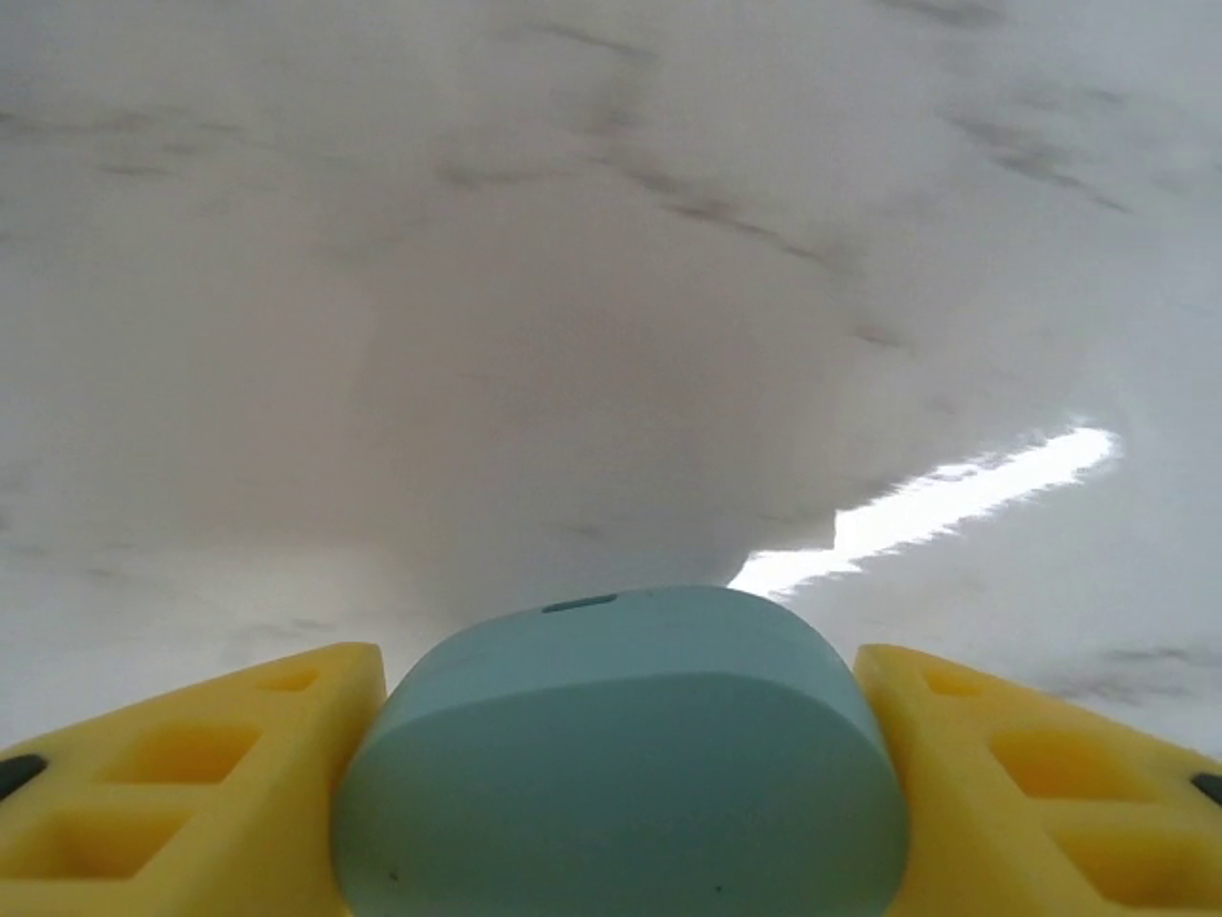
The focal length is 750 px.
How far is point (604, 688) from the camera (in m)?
0.069
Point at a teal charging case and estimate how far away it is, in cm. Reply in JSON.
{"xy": [655, 753], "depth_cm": 6.8}
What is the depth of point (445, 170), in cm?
9.4
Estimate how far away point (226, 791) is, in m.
0.060
